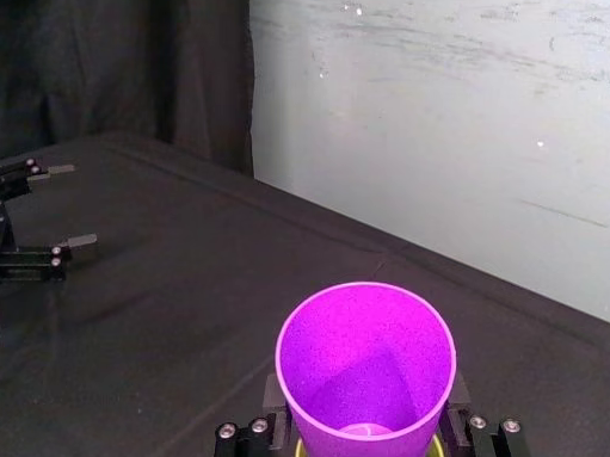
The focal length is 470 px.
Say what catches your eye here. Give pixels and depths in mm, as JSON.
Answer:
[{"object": "purple cup", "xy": [365, 364], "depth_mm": 190}]

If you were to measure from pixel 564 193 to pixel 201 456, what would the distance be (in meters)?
0.56

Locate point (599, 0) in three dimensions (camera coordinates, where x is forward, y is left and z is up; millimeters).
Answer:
(509, -331, 256)

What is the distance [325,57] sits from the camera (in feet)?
2.69

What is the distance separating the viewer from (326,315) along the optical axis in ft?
0.58

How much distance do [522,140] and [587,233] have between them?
155 mm

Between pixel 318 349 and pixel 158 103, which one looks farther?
pixel 158 103

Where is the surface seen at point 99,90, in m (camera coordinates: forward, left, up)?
(0.790, 0.334, 0.226)

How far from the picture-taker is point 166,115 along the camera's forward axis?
876 millimetres

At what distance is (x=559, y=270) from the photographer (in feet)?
2.18

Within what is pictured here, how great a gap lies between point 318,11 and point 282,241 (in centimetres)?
47.1

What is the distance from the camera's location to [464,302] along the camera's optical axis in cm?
41.5

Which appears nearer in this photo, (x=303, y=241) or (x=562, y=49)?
(x=303, y=241)

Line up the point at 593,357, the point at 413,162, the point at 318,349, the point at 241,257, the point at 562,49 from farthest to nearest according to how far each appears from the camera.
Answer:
the point at 413,162, the point at 562,49, the point at 241,257, the point at 593,357, the point at 318,349

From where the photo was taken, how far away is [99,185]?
0.65 metres

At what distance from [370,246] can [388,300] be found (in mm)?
325

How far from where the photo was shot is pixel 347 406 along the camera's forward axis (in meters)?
0.20

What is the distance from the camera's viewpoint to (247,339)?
1.283 ft
